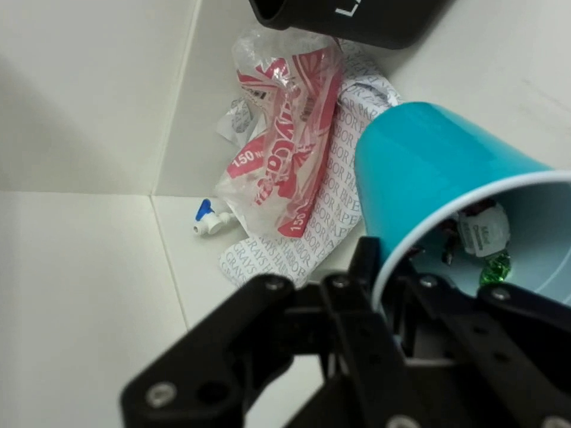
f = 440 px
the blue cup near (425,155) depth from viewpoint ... 15.8 cm
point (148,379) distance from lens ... 8.5 cm
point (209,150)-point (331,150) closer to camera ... Point (331,150)
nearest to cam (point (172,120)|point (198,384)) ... Point (198,384)
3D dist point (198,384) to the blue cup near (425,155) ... 11.4 cm
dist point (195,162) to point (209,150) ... 3.4 cm
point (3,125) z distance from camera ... 60.3 cm
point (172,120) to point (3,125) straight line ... 22.8 cm
